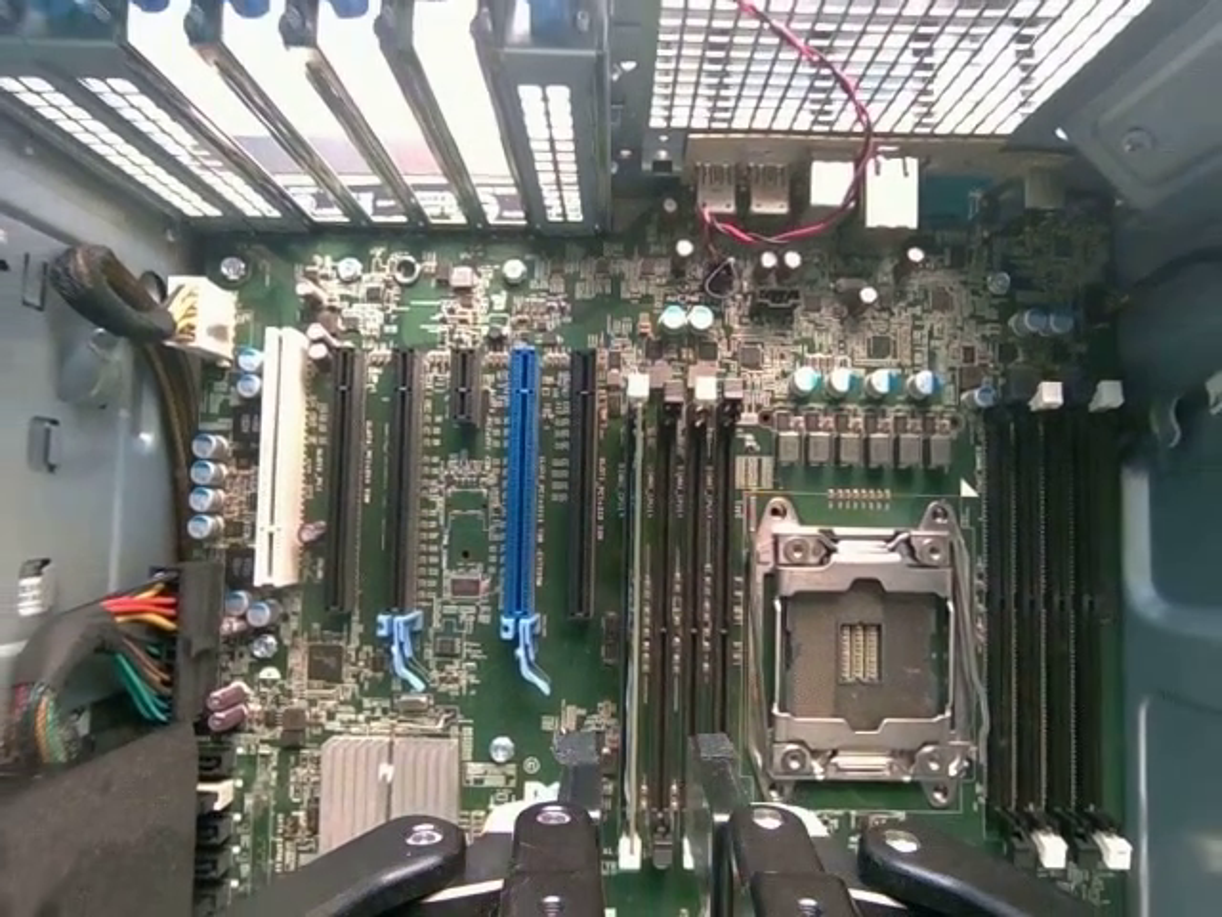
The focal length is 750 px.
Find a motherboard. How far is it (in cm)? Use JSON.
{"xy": [646, 488], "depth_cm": 26.1}
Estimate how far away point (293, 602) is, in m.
0.260
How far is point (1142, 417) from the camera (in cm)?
25.2
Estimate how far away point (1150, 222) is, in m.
0.243
